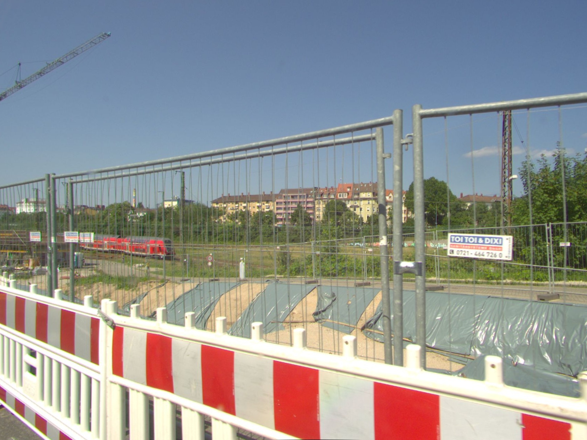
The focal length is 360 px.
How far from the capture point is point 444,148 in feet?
4.42

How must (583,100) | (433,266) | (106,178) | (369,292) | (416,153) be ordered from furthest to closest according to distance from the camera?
(433,266) > (369,292) > (106,178) > (416,153) > (583,100)

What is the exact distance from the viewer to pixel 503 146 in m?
24.3

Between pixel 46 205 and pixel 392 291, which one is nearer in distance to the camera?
pixel 46 205

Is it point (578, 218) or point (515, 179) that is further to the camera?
point (515, 179)

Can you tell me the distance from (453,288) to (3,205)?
13.0 metres

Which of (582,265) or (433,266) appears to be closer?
(582,265)

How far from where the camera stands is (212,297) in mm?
20789

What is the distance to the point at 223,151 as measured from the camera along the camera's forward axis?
2.22 m

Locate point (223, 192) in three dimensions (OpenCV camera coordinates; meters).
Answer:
(-0.42, -0.16, 2.24)

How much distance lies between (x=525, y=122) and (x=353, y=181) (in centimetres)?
71

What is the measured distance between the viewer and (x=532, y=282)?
13.5 m

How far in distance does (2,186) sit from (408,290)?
1109cm

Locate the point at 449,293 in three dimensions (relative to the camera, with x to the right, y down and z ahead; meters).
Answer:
(4.89, 2.22, 10.97)

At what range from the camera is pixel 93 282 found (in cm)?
3083

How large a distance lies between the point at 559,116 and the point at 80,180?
3.79m

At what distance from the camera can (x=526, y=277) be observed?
13823mm

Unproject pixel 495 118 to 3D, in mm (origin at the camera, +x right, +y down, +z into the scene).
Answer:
(705, -339, 1225)

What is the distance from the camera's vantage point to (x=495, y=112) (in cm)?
123

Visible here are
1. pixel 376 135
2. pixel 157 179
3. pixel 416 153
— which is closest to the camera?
pixel 416 153

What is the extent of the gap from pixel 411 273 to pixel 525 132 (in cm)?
1881

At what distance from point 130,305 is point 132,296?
1501mm

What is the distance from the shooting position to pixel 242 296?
1909 cm
